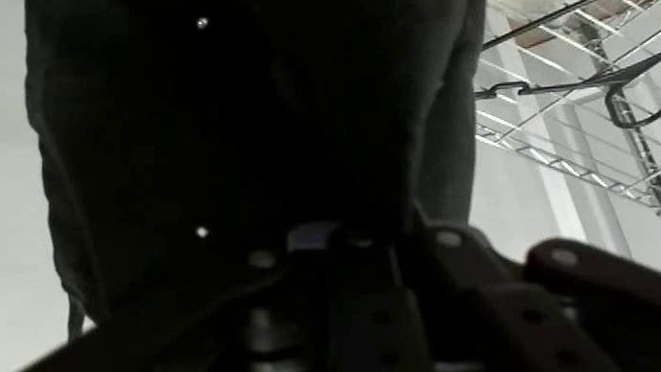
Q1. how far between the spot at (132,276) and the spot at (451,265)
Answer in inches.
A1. Roughly 2.8 inches

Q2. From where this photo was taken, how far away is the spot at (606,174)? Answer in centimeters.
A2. Roughly 132.7 centimeters

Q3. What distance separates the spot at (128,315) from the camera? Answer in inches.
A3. Roughly 4.2 inches

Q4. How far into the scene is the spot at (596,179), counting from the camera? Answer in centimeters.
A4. Roughly 131.6 centimeters

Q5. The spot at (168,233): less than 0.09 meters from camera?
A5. No

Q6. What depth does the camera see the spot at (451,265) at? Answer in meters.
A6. Roughly 0.128 meters

